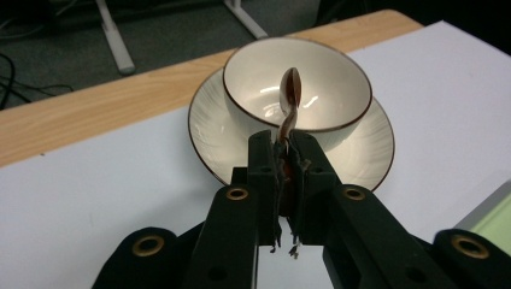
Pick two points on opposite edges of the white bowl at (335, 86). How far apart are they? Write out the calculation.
Real span: about 11.0 cm
Opposite edges: (223, 79), (370, 103)
Span in the image = sqrt((370 - 223)^2 + (103 - 79)^2) = 149 px
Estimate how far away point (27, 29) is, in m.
1.397
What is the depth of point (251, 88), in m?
0.234
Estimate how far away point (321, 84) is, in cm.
23.7
